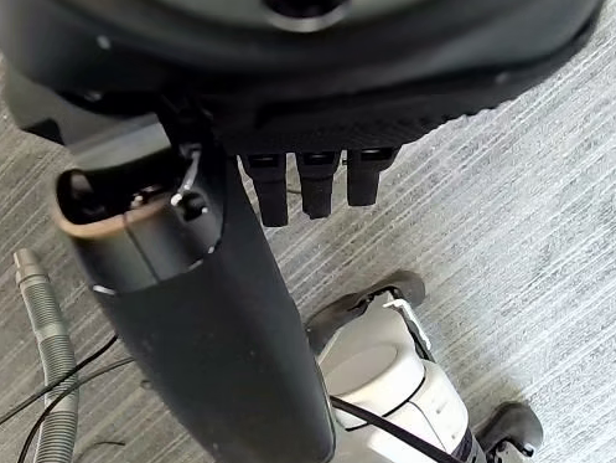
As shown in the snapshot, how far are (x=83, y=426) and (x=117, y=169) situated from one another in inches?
30.18

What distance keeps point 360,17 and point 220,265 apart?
0.047 metres

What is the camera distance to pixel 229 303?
2.99 inches

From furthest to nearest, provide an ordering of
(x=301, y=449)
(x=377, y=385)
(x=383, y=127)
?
(x=377, y=385) → (x=301, y=449) → (x=383, y=127)

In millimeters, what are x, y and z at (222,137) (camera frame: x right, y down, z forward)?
(-17, -18, 71)

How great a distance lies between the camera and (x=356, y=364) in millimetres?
292

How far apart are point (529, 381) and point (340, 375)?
42.8 centimetres

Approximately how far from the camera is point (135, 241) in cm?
6.3

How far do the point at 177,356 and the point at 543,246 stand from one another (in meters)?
0.610

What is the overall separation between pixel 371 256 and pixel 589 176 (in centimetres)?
31.6

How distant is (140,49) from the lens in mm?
49

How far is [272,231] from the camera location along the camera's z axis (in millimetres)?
580

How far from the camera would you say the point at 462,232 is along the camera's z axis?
0.573 meters

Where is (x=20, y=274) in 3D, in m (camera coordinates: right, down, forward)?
(-0.508, 0.077, 0.607)

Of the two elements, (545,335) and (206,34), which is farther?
(545,335)

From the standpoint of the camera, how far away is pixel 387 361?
27.3 centimetres

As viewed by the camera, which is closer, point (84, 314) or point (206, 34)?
point (206, 34)

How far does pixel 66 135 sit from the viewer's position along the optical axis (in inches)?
2.47

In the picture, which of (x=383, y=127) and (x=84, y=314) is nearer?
(x=383, y=127)

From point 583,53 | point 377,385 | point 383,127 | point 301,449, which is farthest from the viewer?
point 583,53

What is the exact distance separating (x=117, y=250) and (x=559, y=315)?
0.652 m

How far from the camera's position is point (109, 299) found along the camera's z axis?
0.070 m

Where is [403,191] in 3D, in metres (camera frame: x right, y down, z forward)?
(0.140, -0.058, 0.573)
